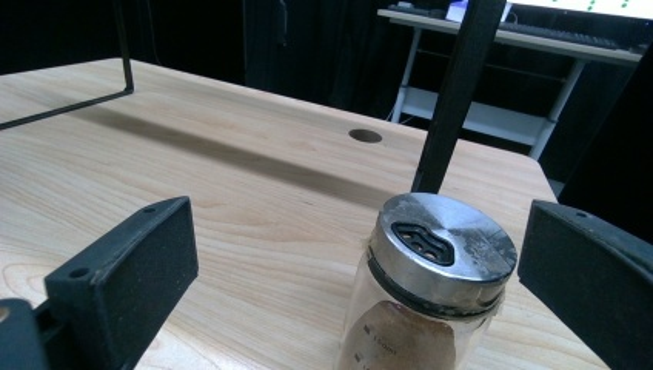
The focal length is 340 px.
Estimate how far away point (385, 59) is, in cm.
201.7
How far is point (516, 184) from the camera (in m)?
0.420
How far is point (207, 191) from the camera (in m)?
0.318
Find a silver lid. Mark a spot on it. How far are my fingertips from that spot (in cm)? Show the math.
Where the fingertips would meet: pixel (352, 204), depth ≈ 11.2 cm
Silver lid: pixel (442, 252), depth ≈ 12.3 cm
Forward = object depth - fingertip depth = 12.3 - 11.2 = 1.1 cm
Right of the fingertips ≈ 3.4 cm
Down from the fingertips ≈ 1.8 cm
Distance = √(forward² + right² + down²) = √(1.1² + 3.4² + 1.8²) = 4.0 cm
